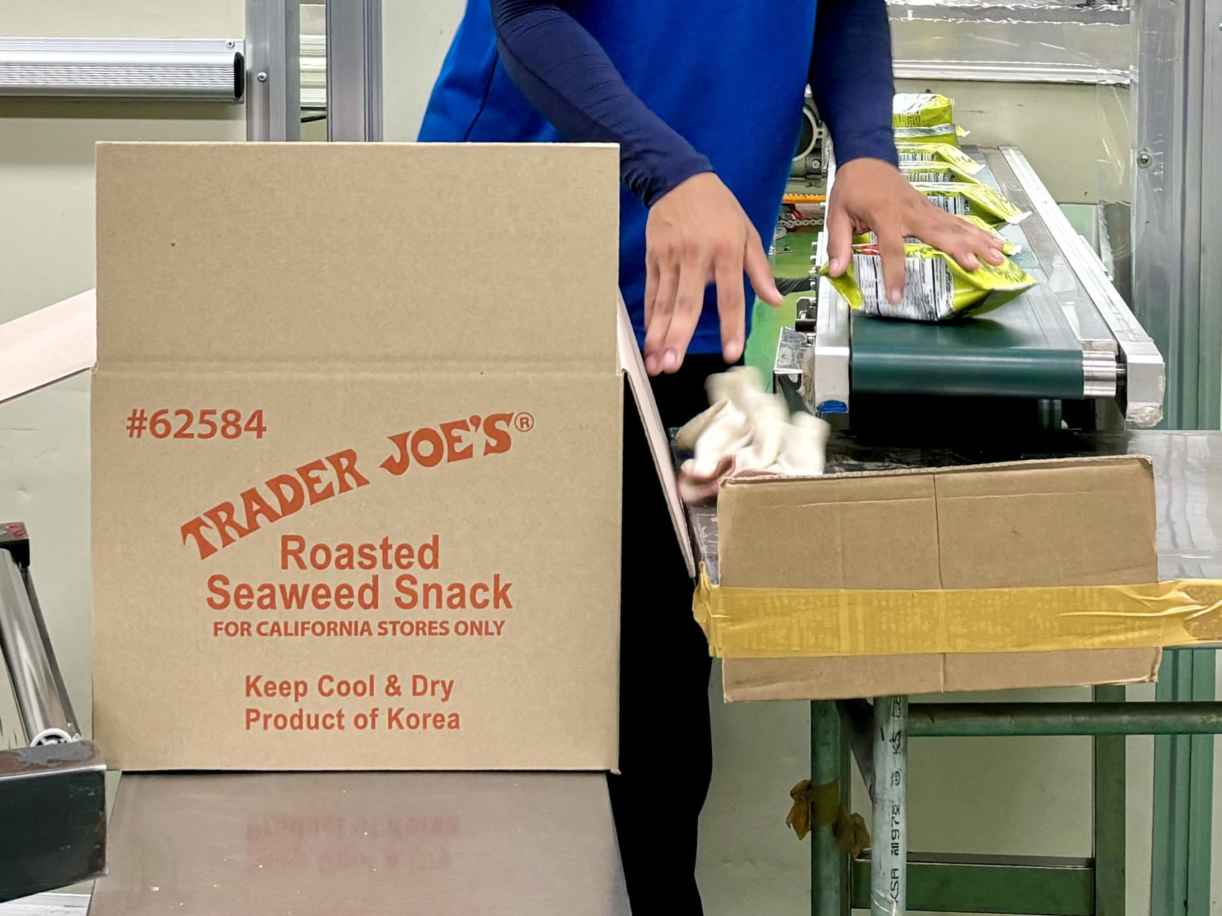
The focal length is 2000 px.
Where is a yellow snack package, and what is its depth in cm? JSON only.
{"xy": [928, 285], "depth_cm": 197.9}
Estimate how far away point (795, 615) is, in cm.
149.1
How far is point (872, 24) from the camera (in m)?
2.293
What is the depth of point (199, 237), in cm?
149.6
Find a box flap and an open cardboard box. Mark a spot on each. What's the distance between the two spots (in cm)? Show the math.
Box flap: pixel (342, 257), depth ≈ 150.1 cm
Open cardboard box: pixel (345, 455), depth ≈ 150.9 cm
Offset across the image ≈ 14.8 cm
Depth offset = 150.9 − 150.1 = 0.8 cm
Total distance = √(offset across the image² + depth offset²) = √(14.8² + 0.8²) = 14.8 cm
